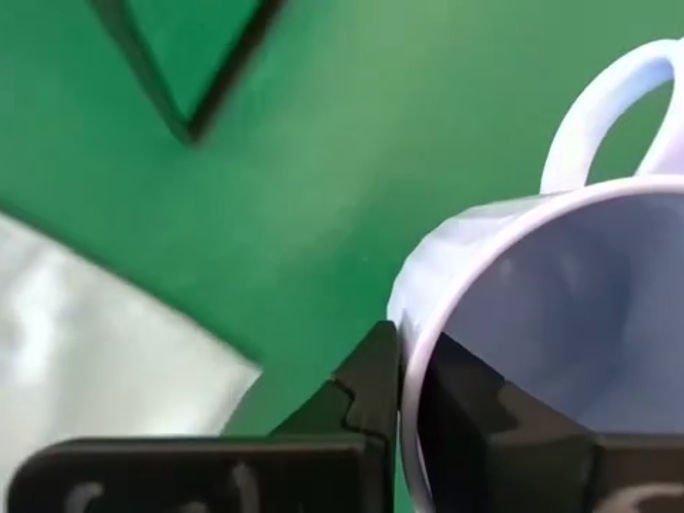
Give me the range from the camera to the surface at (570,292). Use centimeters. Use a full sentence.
In camera coordinates, the surface at (570,292) has a depth of 13.1 cm.
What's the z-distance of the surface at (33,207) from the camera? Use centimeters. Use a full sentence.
Measured from the camera, the surface at (33,207) is 23.0 cm away.
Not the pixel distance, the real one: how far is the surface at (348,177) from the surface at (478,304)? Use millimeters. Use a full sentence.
The surface at (348,177) and the surface at (478,304) sit about 151 mm from each other.
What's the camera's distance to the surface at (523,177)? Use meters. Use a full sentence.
The surface at (523,177) sits 0.298 m from the camera.
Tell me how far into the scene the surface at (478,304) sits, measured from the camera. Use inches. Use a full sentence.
The estimated depth of the surface at (478,304) from the camera is 5.4 in.
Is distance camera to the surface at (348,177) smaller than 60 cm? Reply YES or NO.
YES
